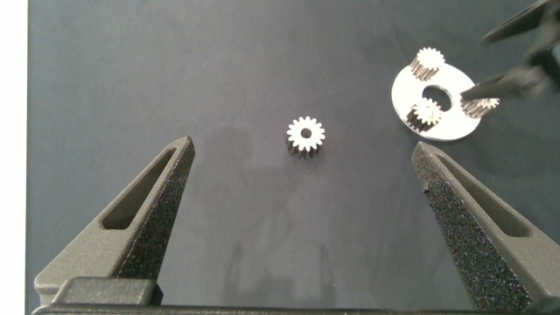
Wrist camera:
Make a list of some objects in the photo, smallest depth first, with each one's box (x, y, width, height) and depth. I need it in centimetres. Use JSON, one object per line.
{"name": "white plastic gear", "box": [287, 116, 39, 42], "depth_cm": 39.5}
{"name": "white plastic gear", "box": [407, 98, 37, 33], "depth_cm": 39.9}
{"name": "white plastic gear", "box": [461, 99, 39, 20], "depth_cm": 40.4}
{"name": "white plastic gear", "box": [410, 47, 35, 34], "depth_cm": 42.8}
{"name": "white round plate", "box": [392, 64, 88, 77], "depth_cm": 43.9}

